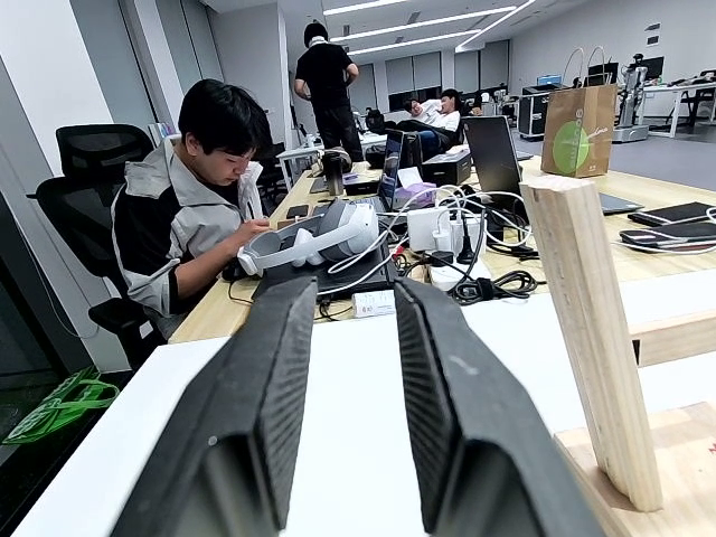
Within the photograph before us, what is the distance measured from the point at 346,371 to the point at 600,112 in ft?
3.87

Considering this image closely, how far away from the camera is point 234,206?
1002 millimetres

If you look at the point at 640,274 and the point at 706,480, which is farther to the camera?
the point at 640,274

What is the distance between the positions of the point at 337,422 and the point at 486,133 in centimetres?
81.3

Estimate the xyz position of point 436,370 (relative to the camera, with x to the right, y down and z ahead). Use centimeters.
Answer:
(1.5, 1.7, 6.2)

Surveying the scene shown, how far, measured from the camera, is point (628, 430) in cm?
19.1

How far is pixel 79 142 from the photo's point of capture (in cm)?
105.2

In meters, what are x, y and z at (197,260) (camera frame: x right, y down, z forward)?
(-0.410, -0.044, 0.877)

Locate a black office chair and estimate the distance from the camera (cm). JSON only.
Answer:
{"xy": [81, 156], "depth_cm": 105.5}

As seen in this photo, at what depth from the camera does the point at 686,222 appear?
645mm

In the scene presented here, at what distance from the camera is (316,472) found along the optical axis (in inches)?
11.60

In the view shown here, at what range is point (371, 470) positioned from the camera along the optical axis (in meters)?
0.29

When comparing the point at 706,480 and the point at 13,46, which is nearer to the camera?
the point at 706,480

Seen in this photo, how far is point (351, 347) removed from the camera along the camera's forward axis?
1.472 ft

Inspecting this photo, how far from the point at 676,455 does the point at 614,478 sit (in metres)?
0.06

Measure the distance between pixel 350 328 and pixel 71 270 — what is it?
1.39m

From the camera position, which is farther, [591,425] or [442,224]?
[442,224]

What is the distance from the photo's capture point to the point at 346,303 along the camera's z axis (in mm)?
567
